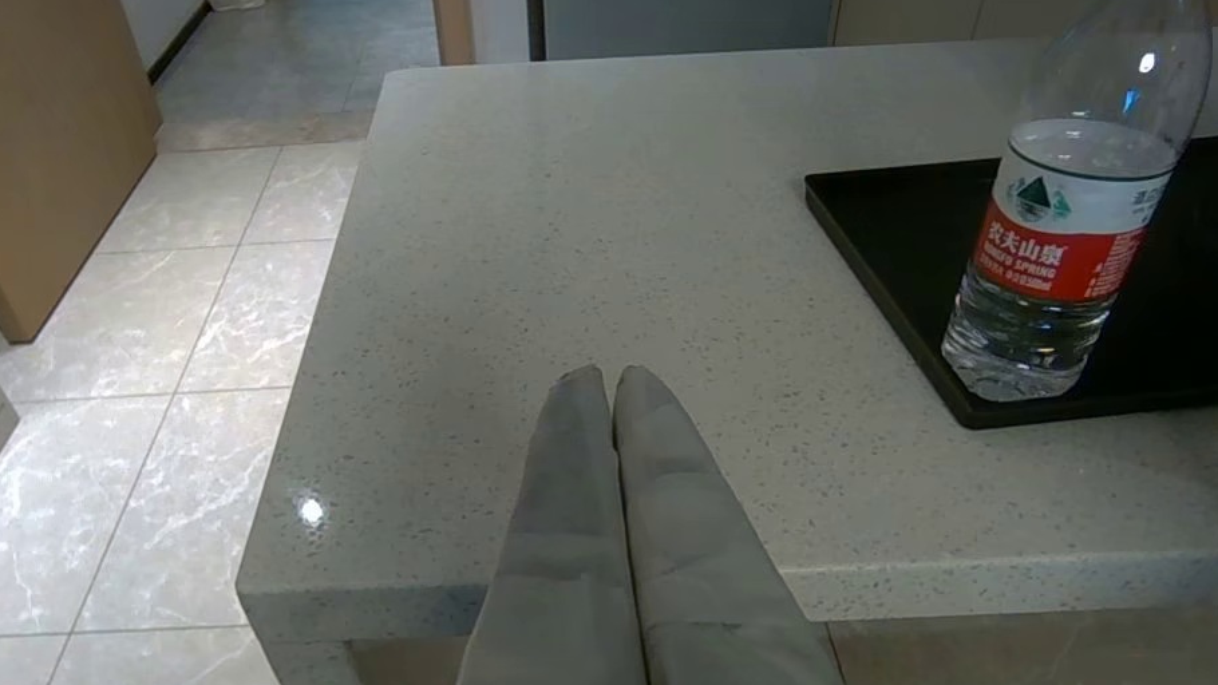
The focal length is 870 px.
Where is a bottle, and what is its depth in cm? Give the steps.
Location: (1119, 80)
Endpoints: (1008, 140), (1159, 196)
Size in the image = sqrt((1159 - 1008)^2 + (196 - 140)^2) = 161 px
True size: about 6.6 cm
Depth = focal length * true size / size in the image = 870 * 6.6 / 161 = 35.7 cm
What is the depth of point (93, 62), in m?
2.455
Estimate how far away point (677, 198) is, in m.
0.638
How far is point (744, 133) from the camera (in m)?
0.711
